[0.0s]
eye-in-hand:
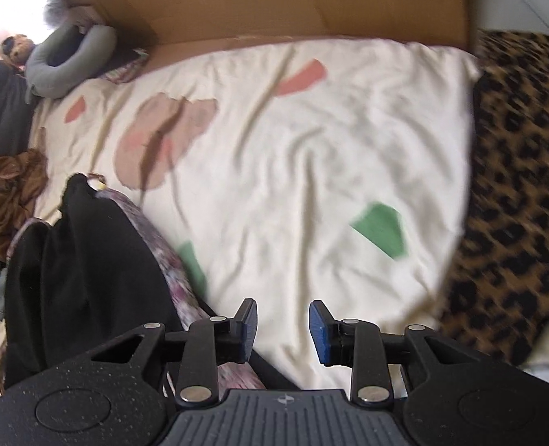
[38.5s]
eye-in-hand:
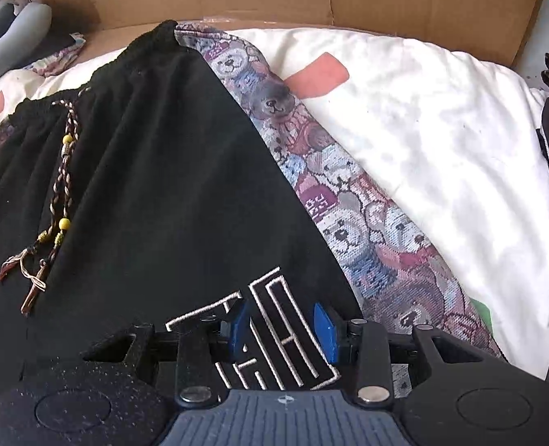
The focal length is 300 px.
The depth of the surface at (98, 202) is twenty-two centimetres.
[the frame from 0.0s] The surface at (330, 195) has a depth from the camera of thirty centimetres.
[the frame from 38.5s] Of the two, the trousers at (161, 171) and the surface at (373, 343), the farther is the trousers at (161, 171).
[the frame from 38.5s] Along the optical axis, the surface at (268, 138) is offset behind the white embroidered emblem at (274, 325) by five centimetres.
